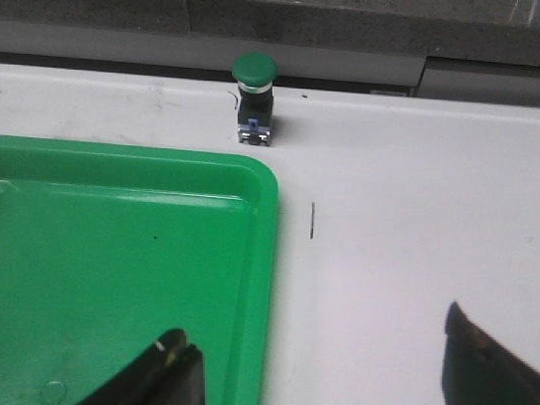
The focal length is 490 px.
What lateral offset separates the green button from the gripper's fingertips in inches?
Around 2.0in to the left.

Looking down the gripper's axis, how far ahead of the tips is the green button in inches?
About 12.8in, forward only.

